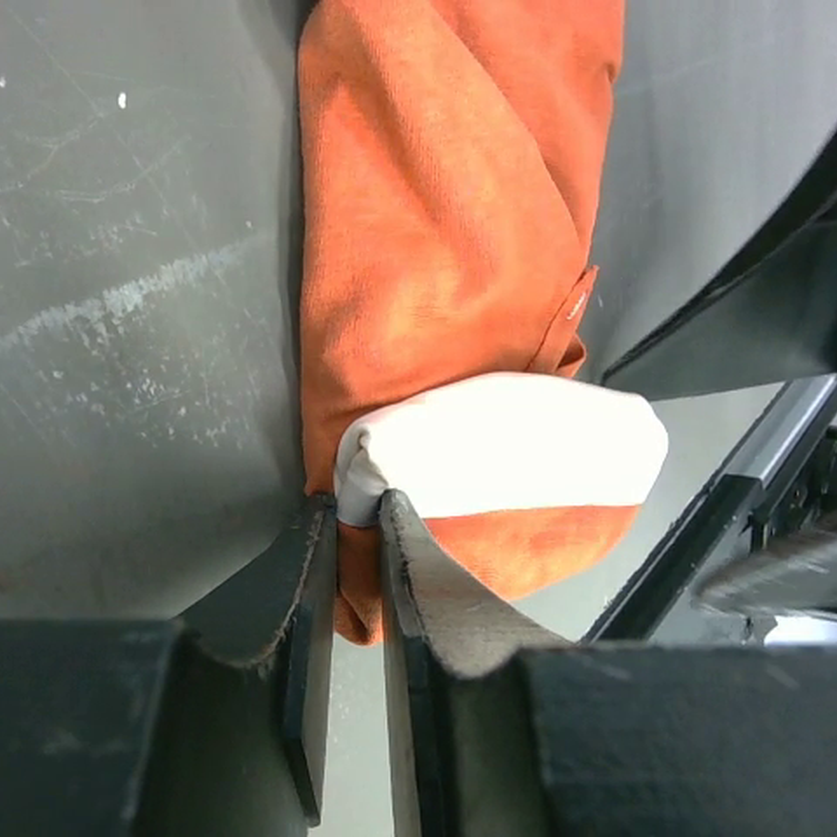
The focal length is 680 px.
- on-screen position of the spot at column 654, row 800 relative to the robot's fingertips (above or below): below
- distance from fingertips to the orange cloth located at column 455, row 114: 8.2 centimeters
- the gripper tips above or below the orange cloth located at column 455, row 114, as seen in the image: below
